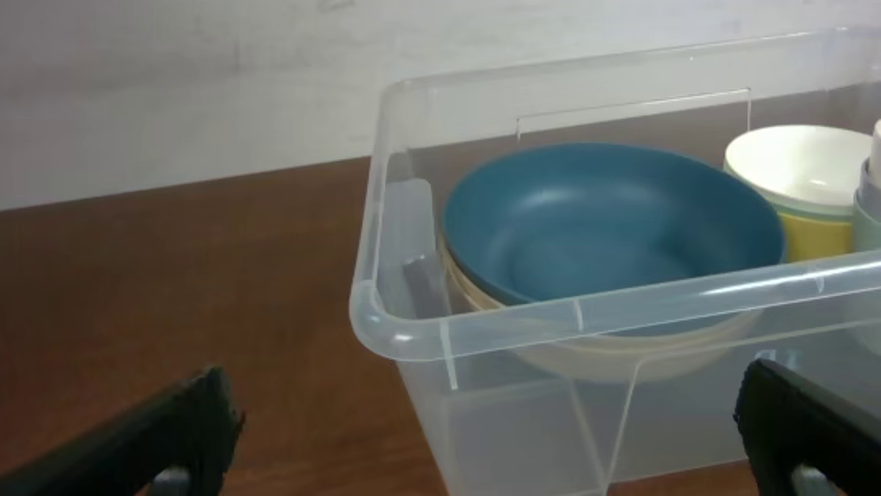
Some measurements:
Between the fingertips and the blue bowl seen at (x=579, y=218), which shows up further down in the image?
The fingertips.
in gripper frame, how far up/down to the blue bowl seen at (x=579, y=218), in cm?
11.2 centimetres down.
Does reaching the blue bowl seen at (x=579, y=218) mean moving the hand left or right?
Right.
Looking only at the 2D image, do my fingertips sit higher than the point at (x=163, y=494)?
Yes.
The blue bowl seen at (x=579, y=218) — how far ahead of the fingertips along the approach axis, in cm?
28.1 centimetres.
